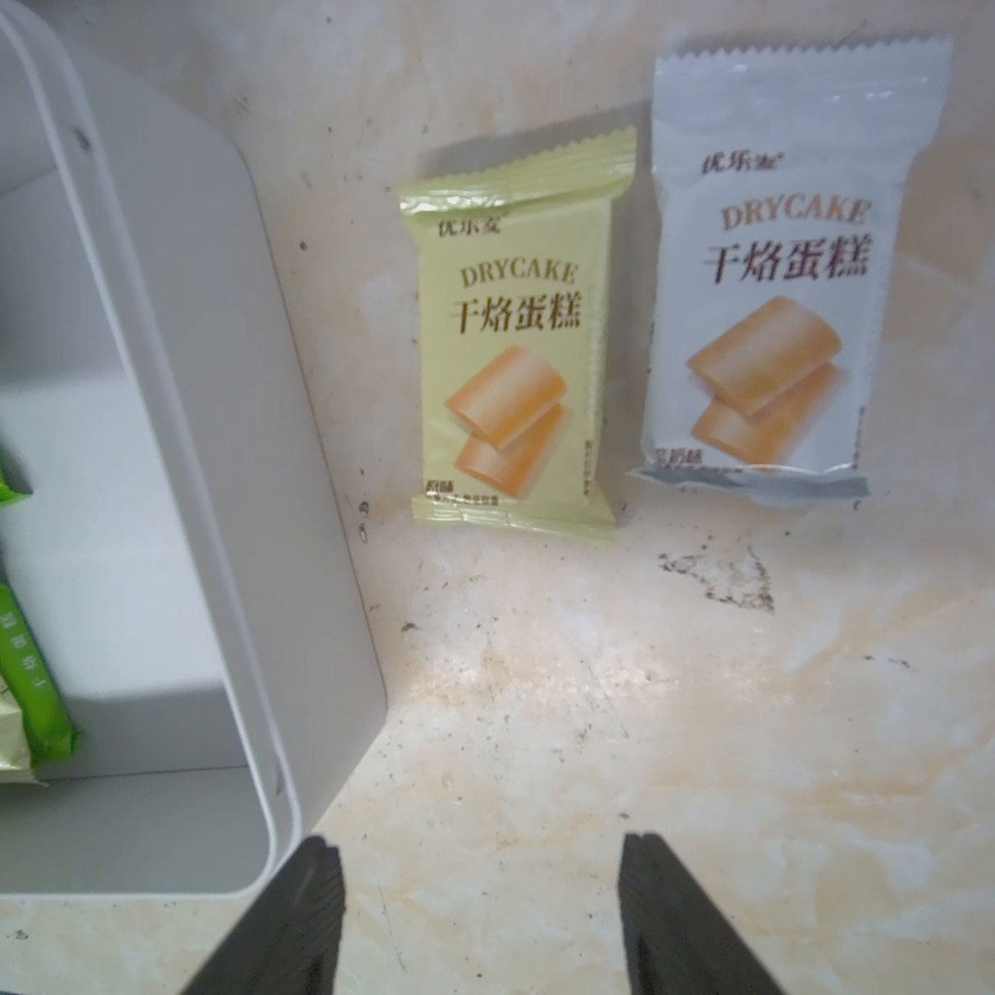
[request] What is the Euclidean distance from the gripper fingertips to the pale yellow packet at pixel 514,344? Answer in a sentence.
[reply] Right now, the pale yellow packet at pixel 514,344 is 96 millimeters from the gripper tips.
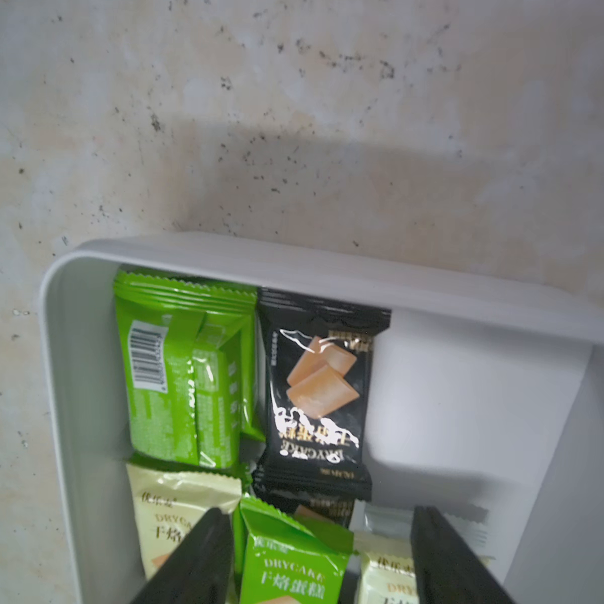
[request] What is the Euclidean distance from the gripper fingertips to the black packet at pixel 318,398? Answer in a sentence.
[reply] Right now, the black packet at pixel 318,398 is 46 millimeters from the gripper tips.
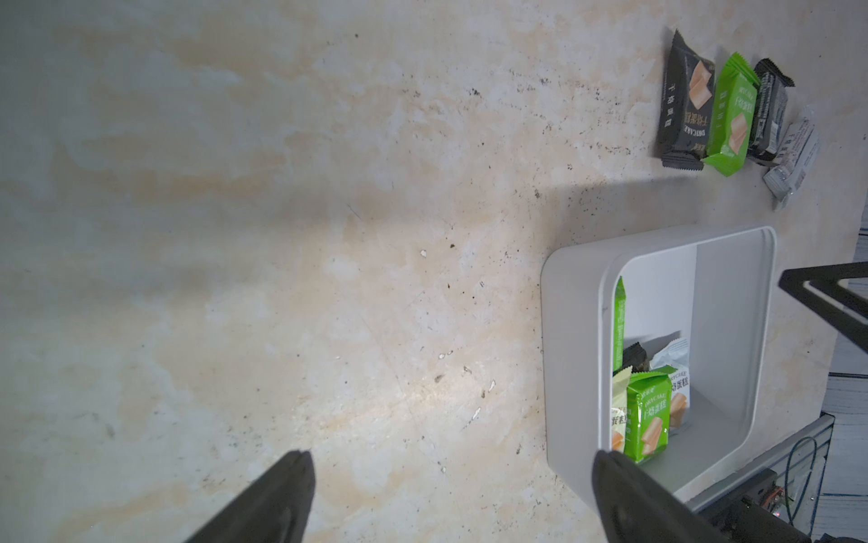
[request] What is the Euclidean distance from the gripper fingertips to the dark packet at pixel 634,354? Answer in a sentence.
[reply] Right now, the dark packet at pixel 634,354 is 232 millimeters from the gripper tips.
